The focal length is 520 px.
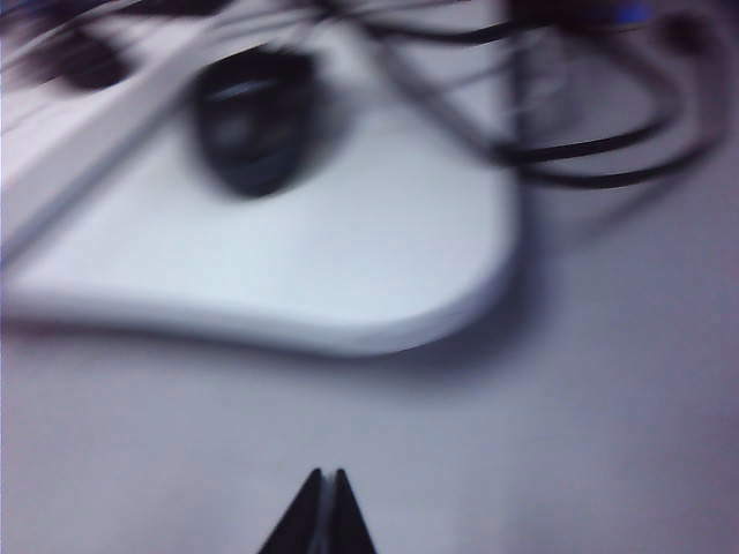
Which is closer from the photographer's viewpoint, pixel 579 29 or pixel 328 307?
pixel 328 307

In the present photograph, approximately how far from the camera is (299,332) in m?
0.174

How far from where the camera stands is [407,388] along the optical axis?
211mm

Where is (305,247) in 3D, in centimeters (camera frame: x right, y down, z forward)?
(-2.6, -1.0, 19.6)

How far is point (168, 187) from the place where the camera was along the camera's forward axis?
232mm

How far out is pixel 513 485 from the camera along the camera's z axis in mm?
182

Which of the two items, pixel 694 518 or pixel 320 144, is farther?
pixel 320 144

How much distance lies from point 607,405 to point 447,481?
0.227ft

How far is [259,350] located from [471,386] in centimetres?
9.2

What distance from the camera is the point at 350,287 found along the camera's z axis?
179 millimetres

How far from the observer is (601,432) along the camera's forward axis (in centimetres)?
19.4

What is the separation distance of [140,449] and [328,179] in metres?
0.131

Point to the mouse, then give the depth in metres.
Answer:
[251, 122], 0.215 metres

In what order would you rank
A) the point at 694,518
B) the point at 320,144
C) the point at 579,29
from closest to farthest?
the point at 694,518, the point at 320,144, the point at 579,29

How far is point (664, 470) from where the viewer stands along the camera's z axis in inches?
7.18

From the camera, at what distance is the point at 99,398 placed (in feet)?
0.727

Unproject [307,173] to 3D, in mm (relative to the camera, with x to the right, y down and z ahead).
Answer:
(-30, -44, 228)

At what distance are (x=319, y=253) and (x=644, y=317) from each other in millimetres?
144
